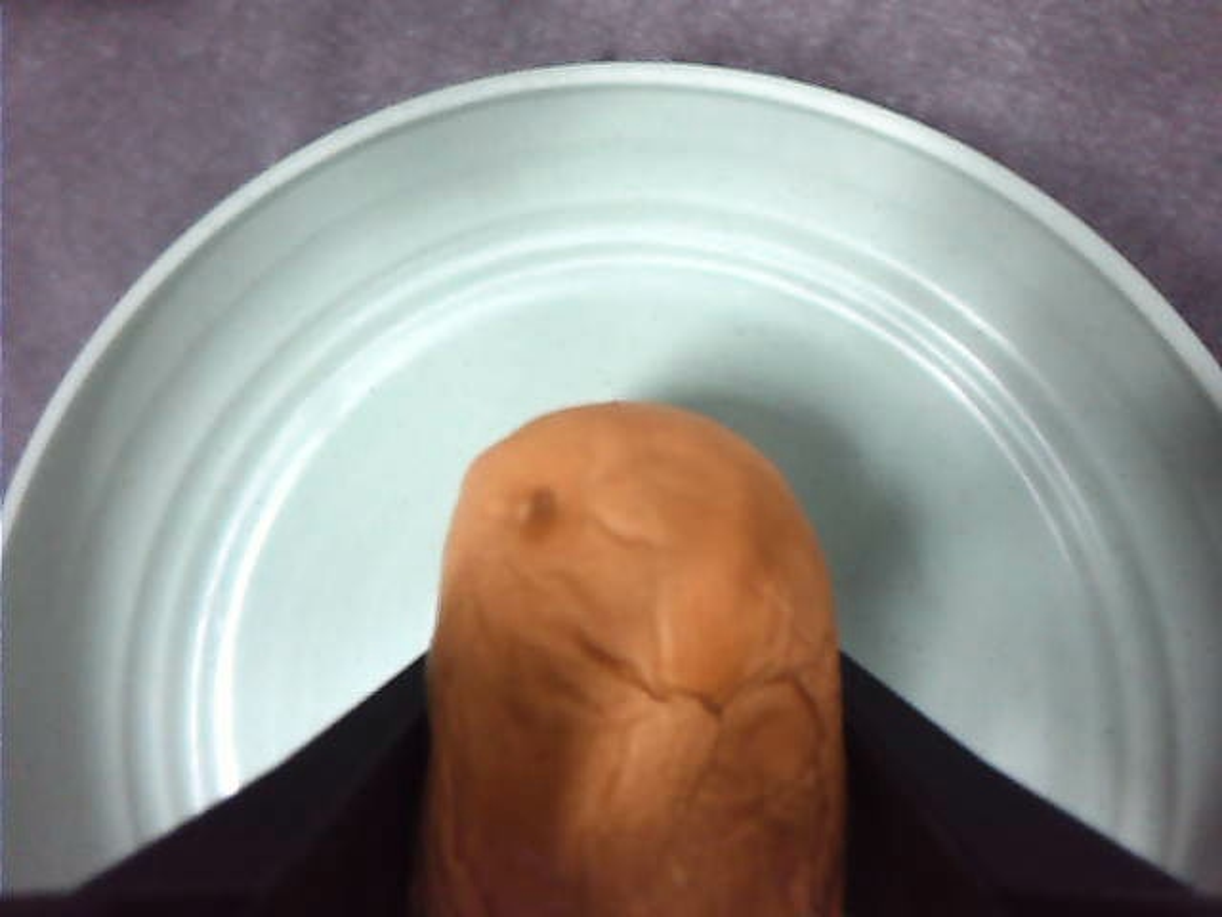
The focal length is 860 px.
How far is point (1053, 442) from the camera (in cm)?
12.9
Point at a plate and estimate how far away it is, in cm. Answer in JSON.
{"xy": [760, 253], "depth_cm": 13.7}
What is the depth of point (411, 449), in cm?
14.7
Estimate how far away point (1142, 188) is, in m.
0.141
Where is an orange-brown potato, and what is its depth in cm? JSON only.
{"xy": [638, 759], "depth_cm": 7.8}
